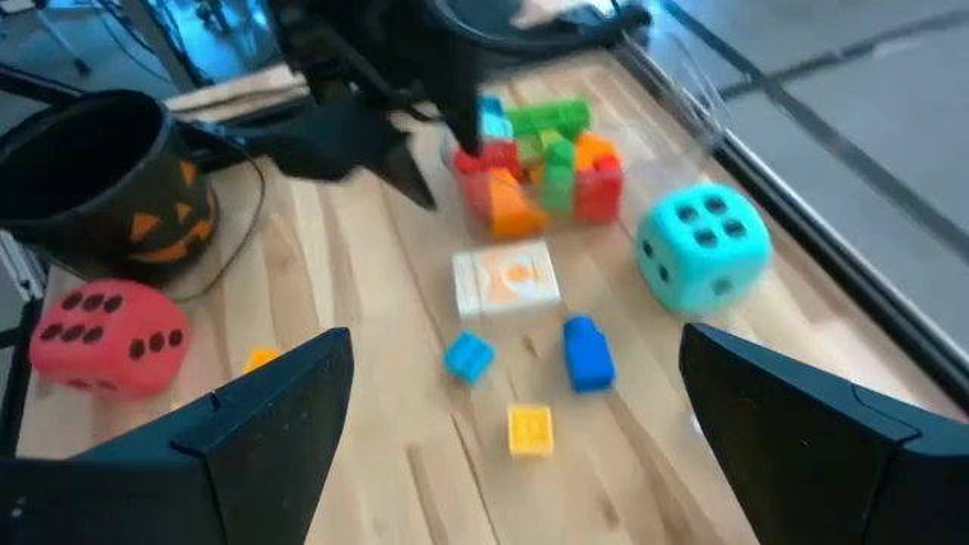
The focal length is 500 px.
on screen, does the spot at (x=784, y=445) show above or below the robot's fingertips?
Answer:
below
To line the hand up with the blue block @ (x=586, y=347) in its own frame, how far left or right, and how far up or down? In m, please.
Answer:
right: 0.072; down: 0.142
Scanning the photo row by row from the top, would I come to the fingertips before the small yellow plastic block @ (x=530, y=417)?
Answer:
yes
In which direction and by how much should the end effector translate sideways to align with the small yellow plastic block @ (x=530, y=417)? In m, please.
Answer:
right: 0.026
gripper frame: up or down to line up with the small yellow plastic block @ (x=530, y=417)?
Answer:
down
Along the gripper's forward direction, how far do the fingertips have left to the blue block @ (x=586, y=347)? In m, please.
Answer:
0.252
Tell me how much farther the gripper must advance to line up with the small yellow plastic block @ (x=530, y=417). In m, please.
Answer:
0.218
